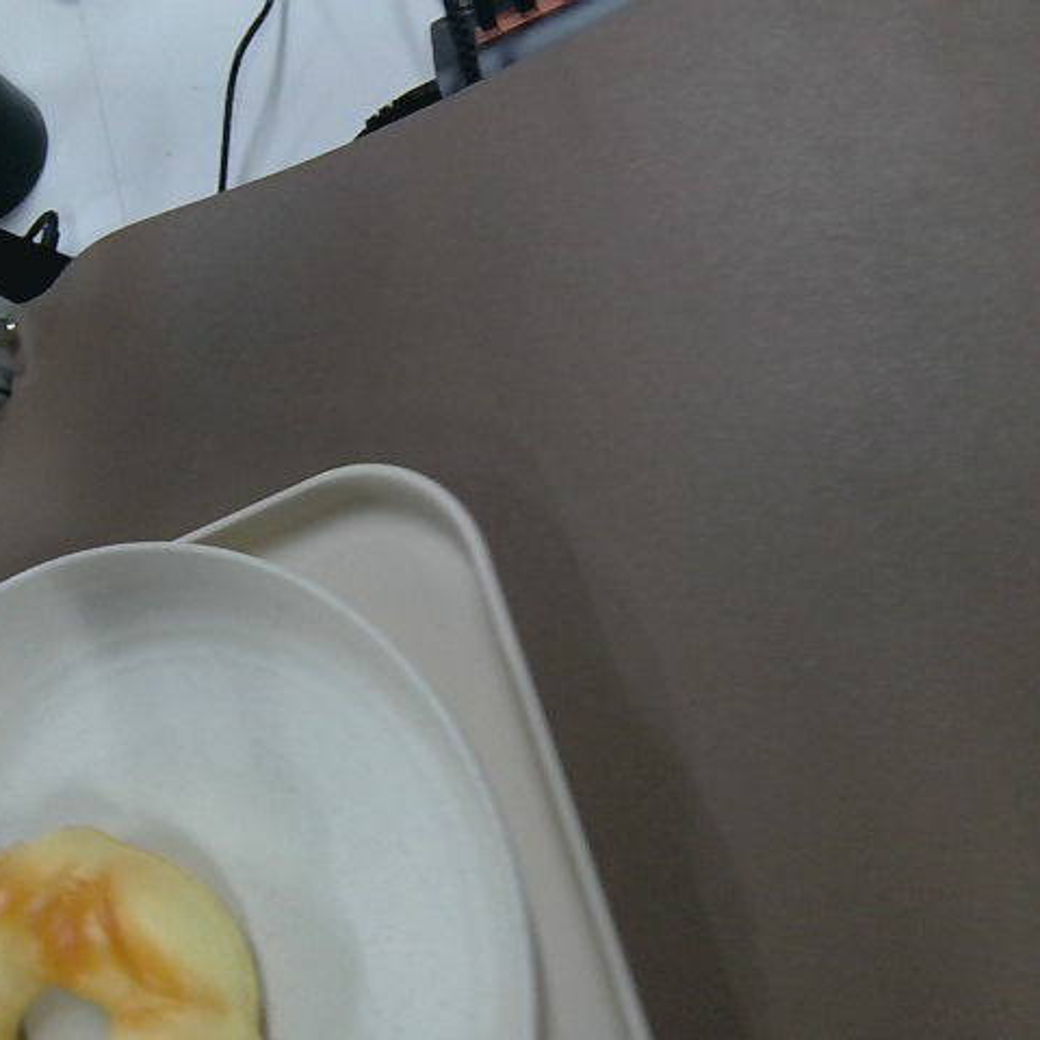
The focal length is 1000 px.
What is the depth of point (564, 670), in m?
0.23
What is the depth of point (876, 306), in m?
0.23
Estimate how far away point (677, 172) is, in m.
0.25
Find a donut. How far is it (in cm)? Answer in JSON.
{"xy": [74, 943], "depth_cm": 21.3}
